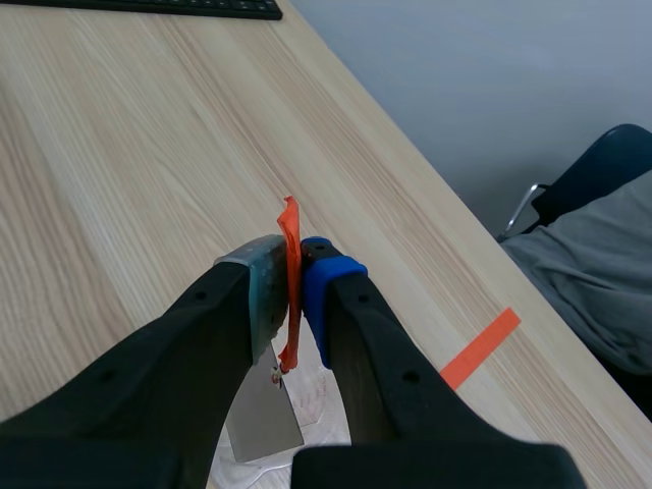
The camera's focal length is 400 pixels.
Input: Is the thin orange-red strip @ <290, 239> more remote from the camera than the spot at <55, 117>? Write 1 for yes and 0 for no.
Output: 0
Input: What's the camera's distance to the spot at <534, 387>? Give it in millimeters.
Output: 384 millimeters or so.
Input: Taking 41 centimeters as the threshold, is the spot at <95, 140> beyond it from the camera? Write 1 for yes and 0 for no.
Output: 0
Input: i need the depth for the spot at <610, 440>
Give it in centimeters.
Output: 38.6 centimeters, roughly.
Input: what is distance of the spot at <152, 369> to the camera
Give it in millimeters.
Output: 65 millimeters from the camera.
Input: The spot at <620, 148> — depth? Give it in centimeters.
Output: About 71.7 centimeters from the camera.
